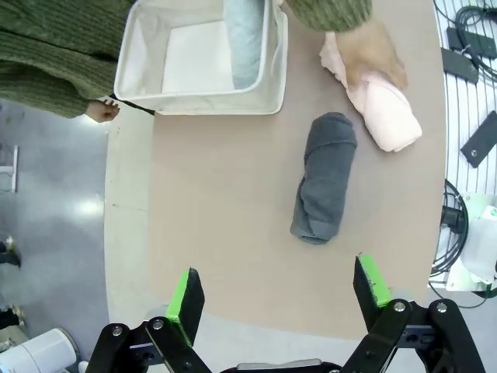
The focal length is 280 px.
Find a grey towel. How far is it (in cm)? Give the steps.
Position in the image: (331, 143)
Edge pixels: (312, 242), (337, 113)
Size in the image = √((337 − 312)² + (242 − 113)²) = 131 px
Physical size ≈ 20.8 cm
Distance = focal length × physical size / size in the image = 280 × 20.8 / 131 = 44.5 cm
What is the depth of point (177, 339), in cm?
8.8
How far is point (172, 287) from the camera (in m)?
0.59
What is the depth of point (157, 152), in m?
0.59
